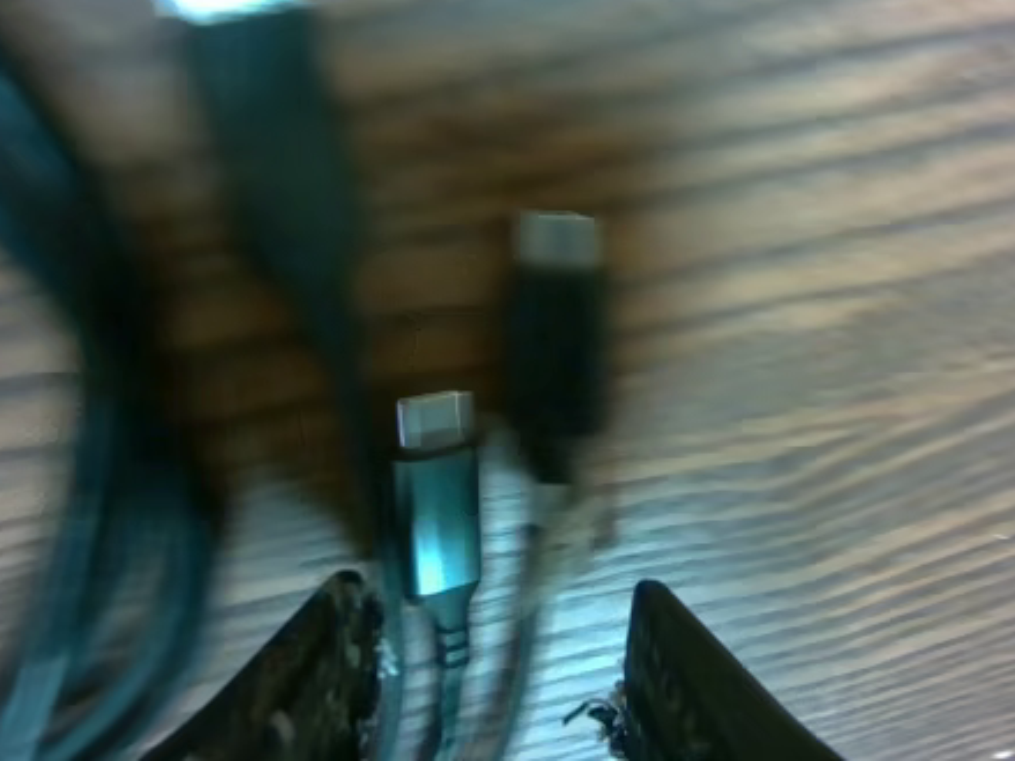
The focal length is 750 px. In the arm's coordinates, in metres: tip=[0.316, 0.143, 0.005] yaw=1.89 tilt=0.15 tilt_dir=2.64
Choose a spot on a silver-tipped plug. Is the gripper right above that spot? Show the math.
Silver-tipped plug: at (435, 496)
Going straight down, the gripper lands at: (502, 558)
Offset right in the image ≈ -0.010 m
Offset up in the image ≈ 0.013 m
Image right, in the arm's axes = (cos(yaw), sin(yaw)) = (cos(1.89), sin(1.89)) = (-0.314, 0.949)
Image up, in the arm's axes = (-sin(yaw), cos(yaw)) = (-0.949, -0.314)
Move = offset right × image right + offset up × image up = -0.010 × (-0.314, 0.949) + 0.013 × (-0.949, -0.314) = (-0.009, -0.014) m
Goal = tip + move = (0.316, 0.143) + (-0.009, -0.014) = (0.307, 0.129) m
Distance to move = √((-0.009)² + (-0.014)²) = 0.017 m
Lined up (within 0.02 m)? 0.017 < 0.02, so yes
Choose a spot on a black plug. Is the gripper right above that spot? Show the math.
Black plug: at (558, 334)
Going straight down, the gripper lands at: (502, 558)
Offset right in the image ≈ 0.007 m
Offset up in the image ≈ 0.033 m
Image right, in the arm's axes = (cos(yaw), sin(yaw)) = (cos(1.89), sin(1.89)) = (-0.314, 0.949)
Image up, in the arm's axes = (-sin(yaw), cos(yaw)) = (-0.949, -0.314)
Move = offset right × image right + offset up × image up = 0.007 × (-0.314, 0.949) + 0.033 × (-0.949, -0.314) = (-0.034, -0.004) m
Goal = tip + move = (0.316, 0.143) + (-0.034, -0.004) = (0.282, 0.139) m
Distance to move = √((-0.034)² + (-0.004)²) = 0.034 m
Lined up (within 0.02 m)? 0.034 ≥ 0.02, so no
